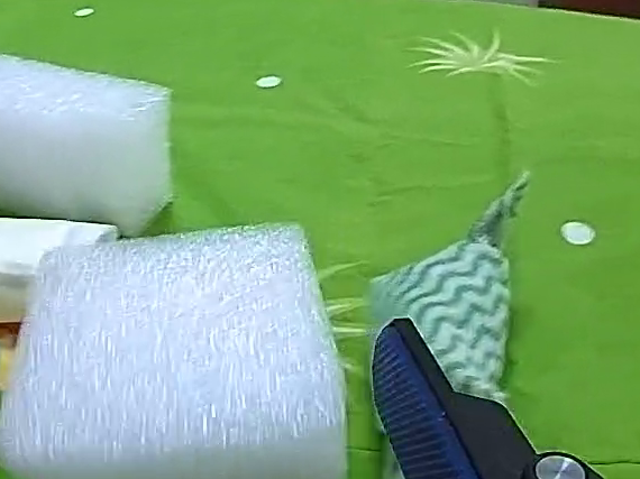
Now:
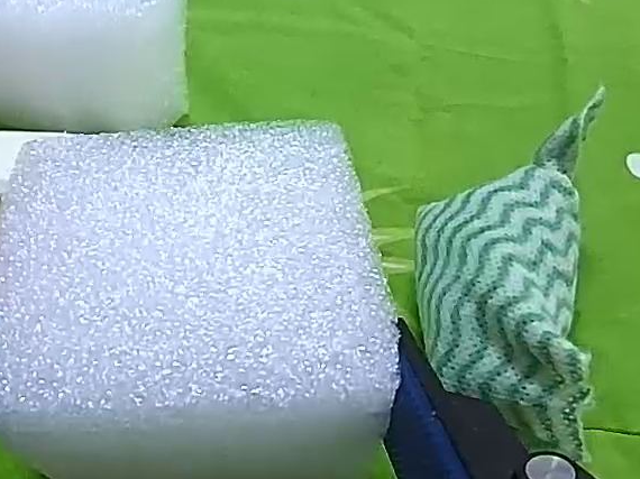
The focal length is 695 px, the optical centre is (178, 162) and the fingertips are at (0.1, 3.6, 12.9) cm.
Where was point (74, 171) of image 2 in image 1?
[86, 274]
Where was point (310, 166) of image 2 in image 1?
[276, 261]
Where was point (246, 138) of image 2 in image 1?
[224, 240]
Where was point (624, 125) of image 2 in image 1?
[564, 197]
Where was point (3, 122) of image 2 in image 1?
[9, 209]
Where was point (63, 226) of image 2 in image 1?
[79, 317]
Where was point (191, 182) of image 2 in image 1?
[180, 278]
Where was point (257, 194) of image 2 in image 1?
[234, 285]
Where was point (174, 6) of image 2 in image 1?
[161, 110]
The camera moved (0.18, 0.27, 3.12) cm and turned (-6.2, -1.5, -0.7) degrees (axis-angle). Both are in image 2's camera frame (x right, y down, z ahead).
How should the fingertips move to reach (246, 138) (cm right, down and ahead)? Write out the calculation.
In image 1: (224, 240)
Lens distortion: too large to triangulate
Depth ≈ 13.3 cm
Right of the camera = (x − centre x) × depth ÷ focal length = (246 − 178) × 13.3 ÷ 695 = 1.3 cm
Down from the camera = (y − centre y) × depth ÷ focal length = (138 − 162) × 13.3 ÷ 695 = -0.5 cm
From the fingertips = (right, down, depth) − fingertips = (1.3, -0.5, 13.3) − (0.1, 3.6, 12.9) = (1.2, -4.1, 0.4) cm
Between the fingers? no
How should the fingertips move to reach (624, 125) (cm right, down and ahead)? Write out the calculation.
In image 1: (564, 197)
Lens distortion: too large to triangulate
Depth ≈ 19.9 cm
Right of the camera ≈ 15.1 cm
Down from the camera ≈ -1.3 cm
From the fingertips = (right, down, depth) − fingertips = (15.1, -1.3, 19.9) − (0.1, 3.6, 12.9) = (15.0, -4.9, 7.0) cm
Between the fingers? no
